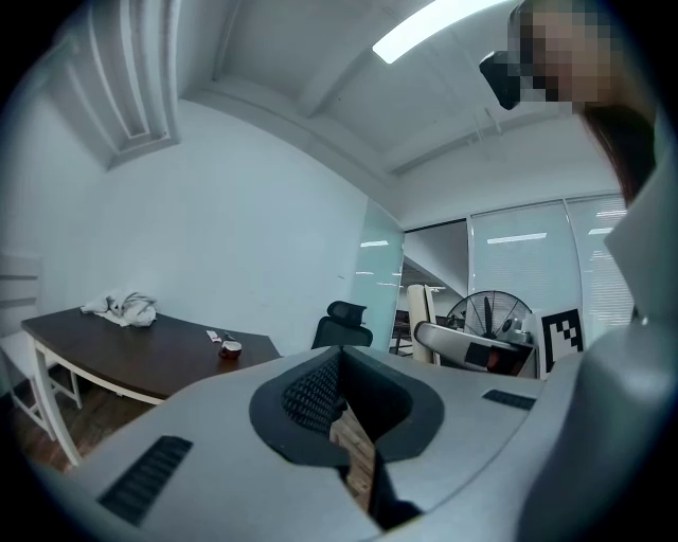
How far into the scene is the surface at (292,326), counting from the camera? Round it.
The camera is 1.5 m from the surface at (292,326).

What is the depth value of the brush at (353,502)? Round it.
No brush in view, so I can't say.

